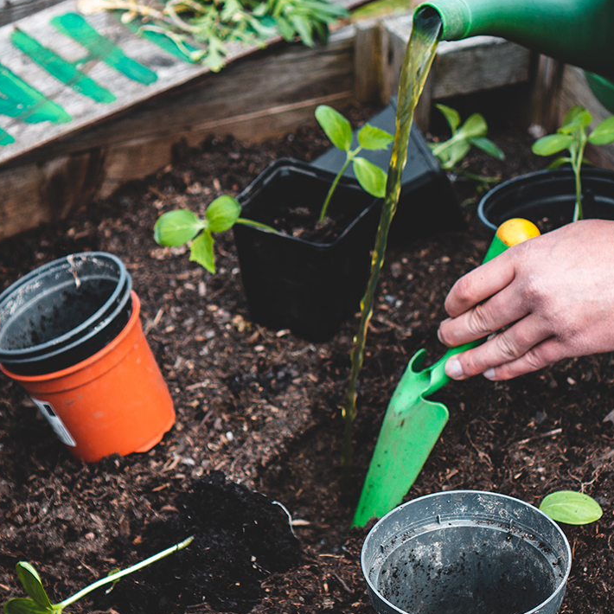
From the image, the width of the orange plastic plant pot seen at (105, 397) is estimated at 9 cm.
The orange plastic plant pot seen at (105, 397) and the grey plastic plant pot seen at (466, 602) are 29 cm apart.
